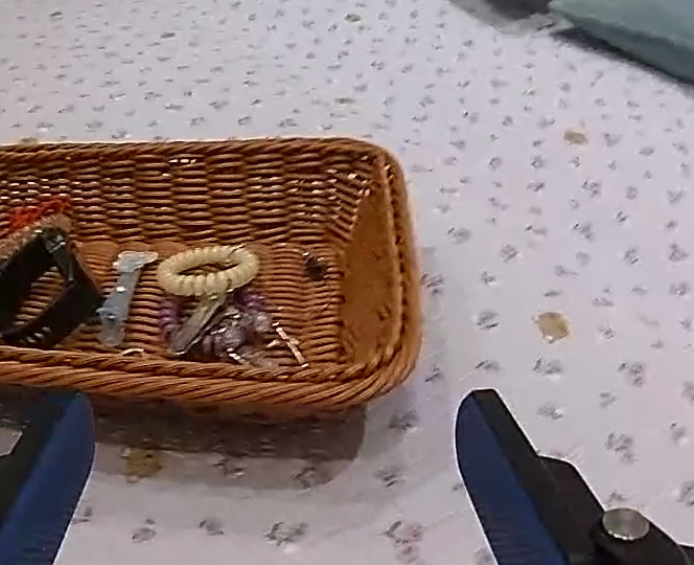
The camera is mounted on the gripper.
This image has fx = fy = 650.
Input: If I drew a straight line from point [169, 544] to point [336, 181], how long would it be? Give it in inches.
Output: about 9.0 inches
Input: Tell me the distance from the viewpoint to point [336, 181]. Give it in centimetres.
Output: about 38.1 centimetres
